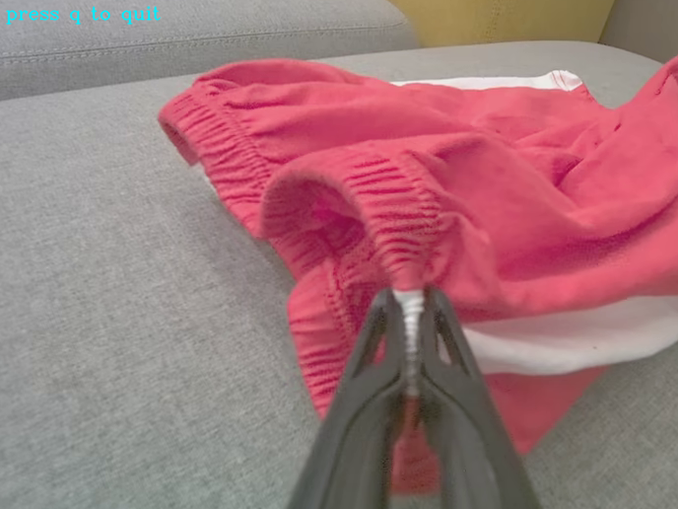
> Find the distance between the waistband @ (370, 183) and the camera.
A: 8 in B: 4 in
B
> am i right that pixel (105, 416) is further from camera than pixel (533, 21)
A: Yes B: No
B
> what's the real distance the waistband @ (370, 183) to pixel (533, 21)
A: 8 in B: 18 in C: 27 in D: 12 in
C
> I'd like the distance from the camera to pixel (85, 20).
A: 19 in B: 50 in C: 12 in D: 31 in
A
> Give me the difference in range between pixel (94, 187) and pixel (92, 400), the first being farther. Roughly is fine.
3 in.
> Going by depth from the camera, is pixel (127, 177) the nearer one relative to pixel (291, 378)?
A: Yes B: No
B
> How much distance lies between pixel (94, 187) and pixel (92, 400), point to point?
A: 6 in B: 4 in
B
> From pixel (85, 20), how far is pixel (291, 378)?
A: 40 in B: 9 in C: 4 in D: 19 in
D
